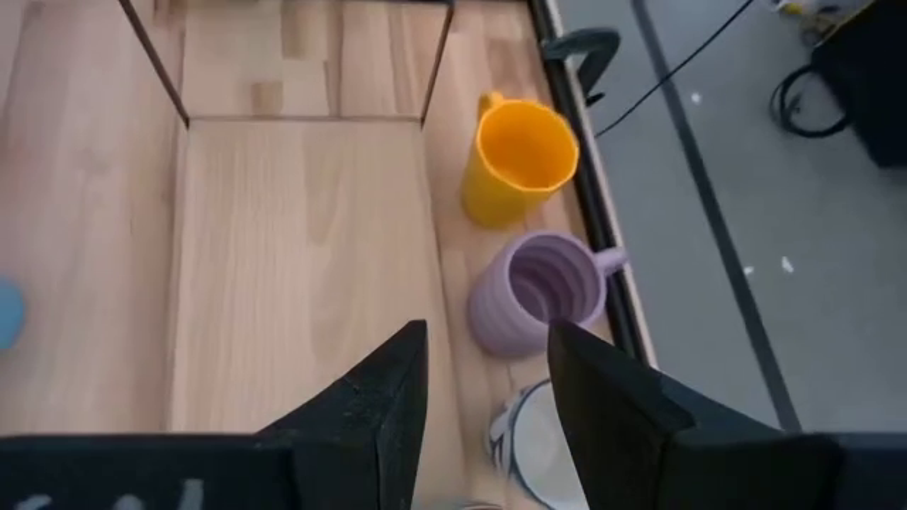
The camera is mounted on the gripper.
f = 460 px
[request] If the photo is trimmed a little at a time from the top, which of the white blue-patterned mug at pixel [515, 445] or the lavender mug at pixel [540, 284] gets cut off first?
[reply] the lavender mug
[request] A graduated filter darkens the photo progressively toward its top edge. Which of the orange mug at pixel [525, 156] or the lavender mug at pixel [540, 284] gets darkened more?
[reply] the orange mug
